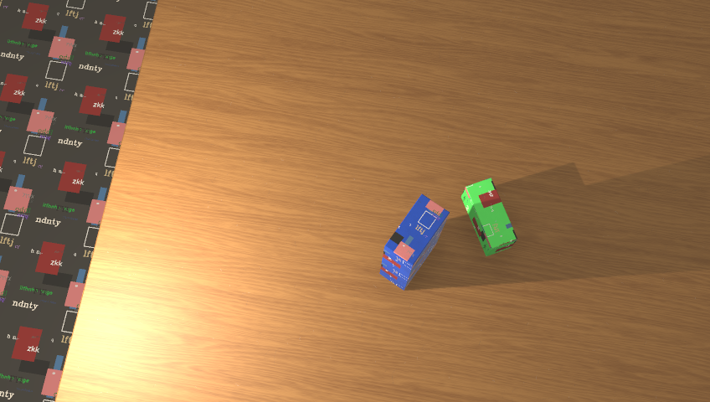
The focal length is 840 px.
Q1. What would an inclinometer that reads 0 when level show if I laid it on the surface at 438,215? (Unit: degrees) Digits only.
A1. 0

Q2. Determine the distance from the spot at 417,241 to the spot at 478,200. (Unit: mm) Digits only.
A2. 170

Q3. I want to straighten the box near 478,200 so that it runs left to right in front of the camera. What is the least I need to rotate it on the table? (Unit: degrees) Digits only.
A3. 70

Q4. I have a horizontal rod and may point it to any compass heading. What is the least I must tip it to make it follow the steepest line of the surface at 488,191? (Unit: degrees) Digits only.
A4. 0

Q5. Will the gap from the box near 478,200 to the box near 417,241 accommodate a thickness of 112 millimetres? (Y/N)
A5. N.

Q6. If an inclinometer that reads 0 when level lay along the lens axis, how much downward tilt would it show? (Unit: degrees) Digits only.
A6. 73

